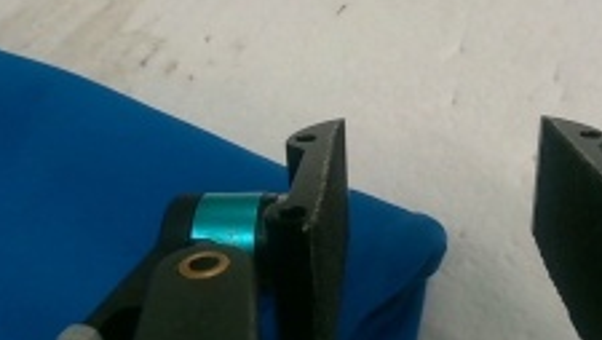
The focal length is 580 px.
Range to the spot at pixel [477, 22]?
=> approx. 6.6 inches
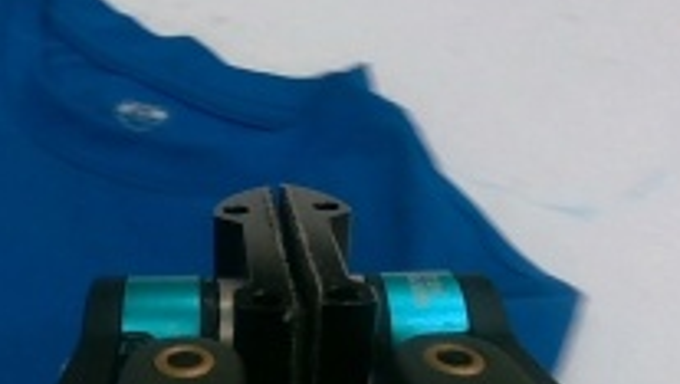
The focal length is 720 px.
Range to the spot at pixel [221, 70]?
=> approx. 9.4 inches
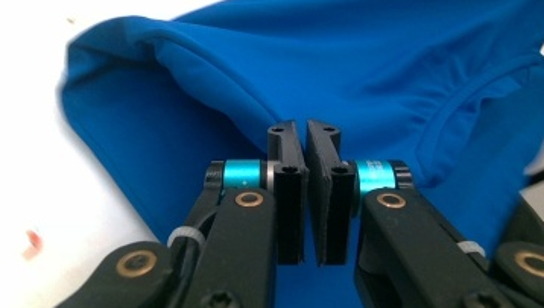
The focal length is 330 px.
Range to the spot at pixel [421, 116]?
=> approx. 8.3 inches
